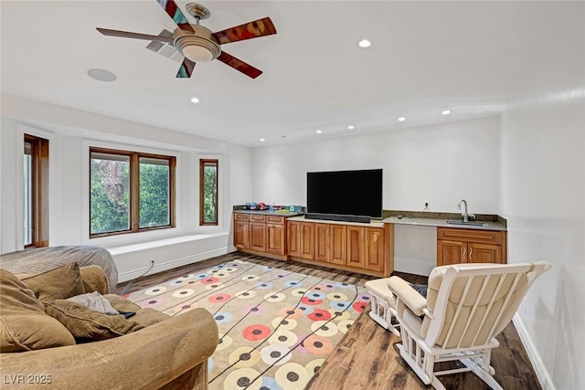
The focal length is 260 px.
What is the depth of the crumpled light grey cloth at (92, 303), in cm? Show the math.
Edges: (72, 296), (119, 314)
Physical size ≈ 33.3 cm
Size in pixels = √((119 - 72)² + (314 - 296)²) = 50 px
Depth = focal length × physical size / size in pixels = 260 × 33.3 / 50 = 173.2 cm
